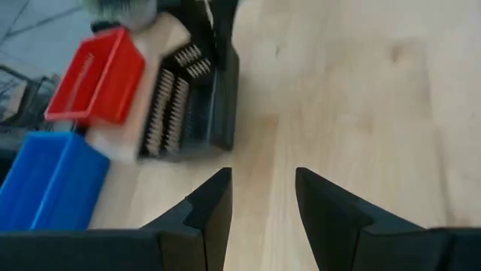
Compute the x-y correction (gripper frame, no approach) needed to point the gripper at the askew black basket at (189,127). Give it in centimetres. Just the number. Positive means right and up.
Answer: [-7.9, -4.0]
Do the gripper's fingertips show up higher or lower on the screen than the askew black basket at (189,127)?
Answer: lower
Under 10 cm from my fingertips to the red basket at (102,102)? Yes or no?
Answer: no
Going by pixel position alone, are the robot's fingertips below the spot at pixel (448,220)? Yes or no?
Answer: no
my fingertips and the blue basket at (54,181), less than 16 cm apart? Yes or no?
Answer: no
